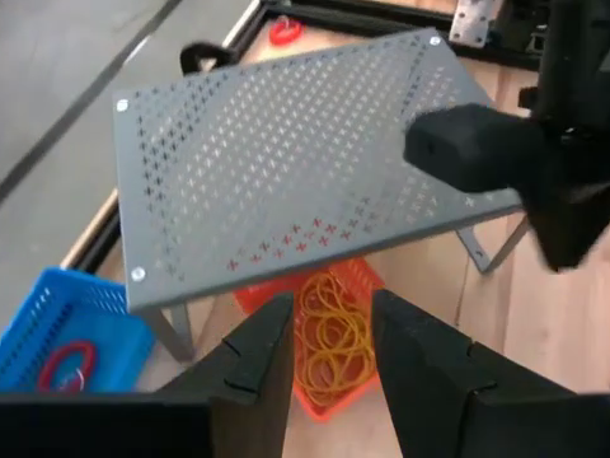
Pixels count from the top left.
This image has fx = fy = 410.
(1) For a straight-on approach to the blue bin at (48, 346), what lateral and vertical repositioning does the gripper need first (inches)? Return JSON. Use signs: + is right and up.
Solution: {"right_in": -9, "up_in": -7}
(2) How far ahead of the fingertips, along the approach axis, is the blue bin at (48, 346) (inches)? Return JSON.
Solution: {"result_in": 9}
